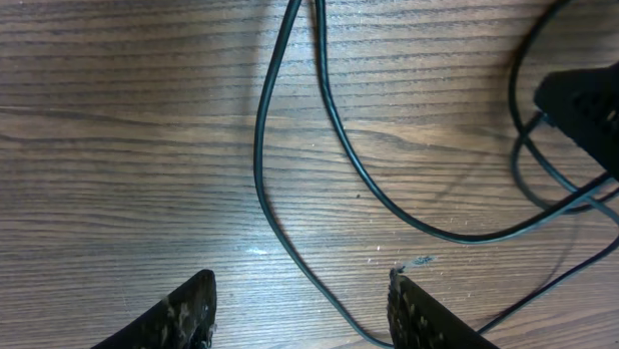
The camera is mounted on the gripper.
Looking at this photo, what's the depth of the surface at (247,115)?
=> About 167 millimetres.
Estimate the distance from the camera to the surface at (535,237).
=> Maybe 245 millimetres.
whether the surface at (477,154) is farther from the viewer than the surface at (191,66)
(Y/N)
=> Y
